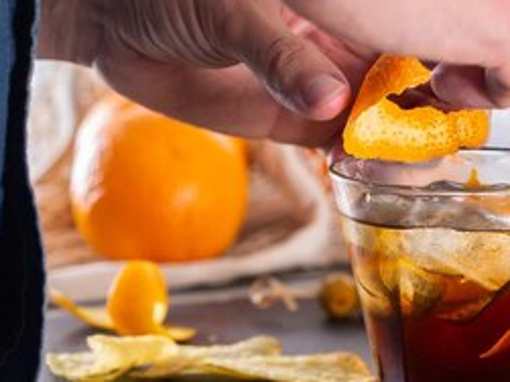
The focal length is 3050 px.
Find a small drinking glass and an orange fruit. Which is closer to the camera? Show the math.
Small drinking glass: at (466, 287), depth ≈ 96.9 cm
Orange fruit: at (155, 185), depth ≈ 122.7 cm
Depths: 96.9 < 122.7
Closer: small drinking glass
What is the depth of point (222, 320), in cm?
118.0
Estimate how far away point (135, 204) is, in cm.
122.9
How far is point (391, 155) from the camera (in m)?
0.989
